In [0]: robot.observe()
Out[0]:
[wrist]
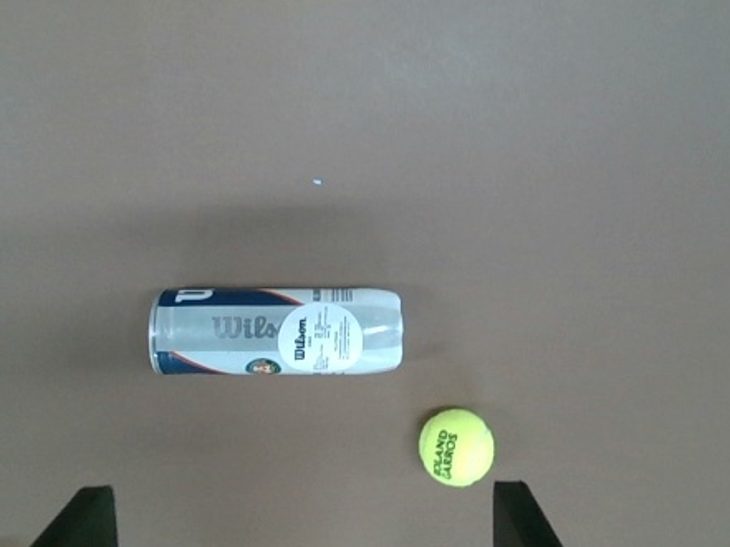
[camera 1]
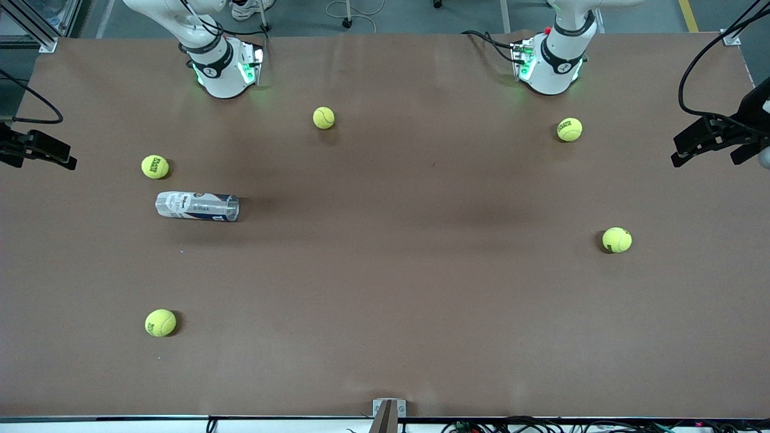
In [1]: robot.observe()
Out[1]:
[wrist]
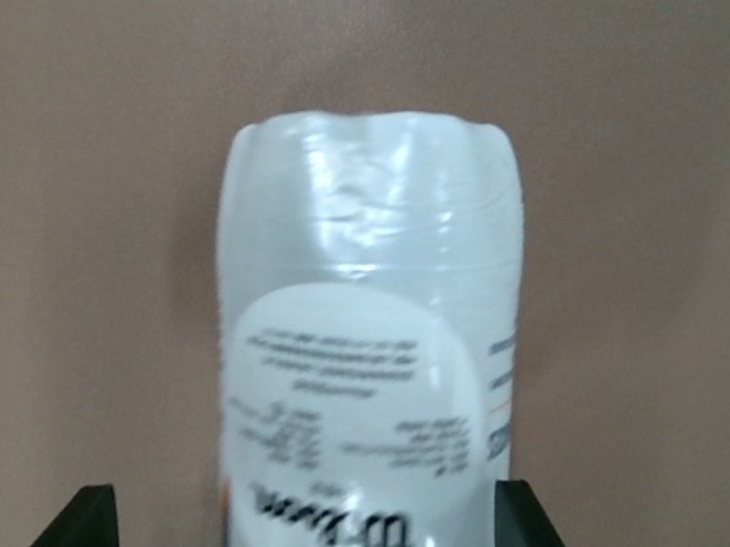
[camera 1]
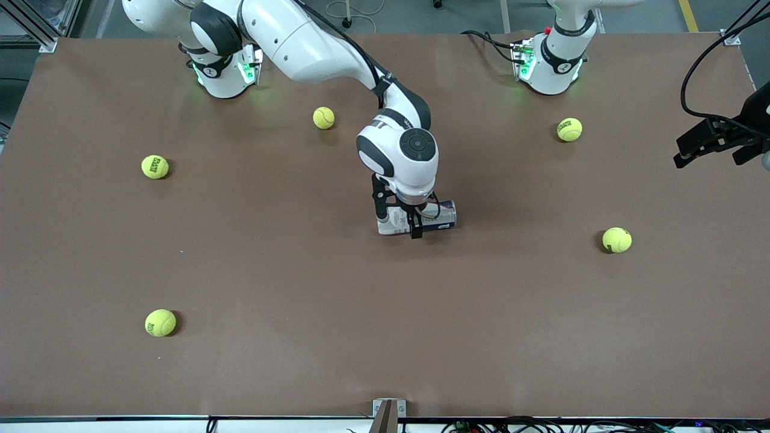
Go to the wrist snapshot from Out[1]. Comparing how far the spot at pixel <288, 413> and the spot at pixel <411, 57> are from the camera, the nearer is the spot at pixel <288, 413>.
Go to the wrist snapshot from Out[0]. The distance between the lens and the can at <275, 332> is 53 cm.
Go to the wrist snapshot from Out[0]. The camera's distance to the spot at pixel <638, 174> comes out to 58 cm.
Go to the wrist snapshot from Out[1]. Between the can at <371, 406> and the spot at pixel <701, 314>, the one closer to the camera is the can at <371, 406>.
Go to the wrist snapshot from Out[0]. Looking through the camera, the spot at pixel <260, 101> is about 55 cm away.
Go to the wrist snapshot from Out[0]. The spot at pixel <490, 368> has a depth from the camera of 62 cm.
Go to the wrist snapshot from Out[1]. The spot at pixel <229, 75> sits 20 cm from the camera.
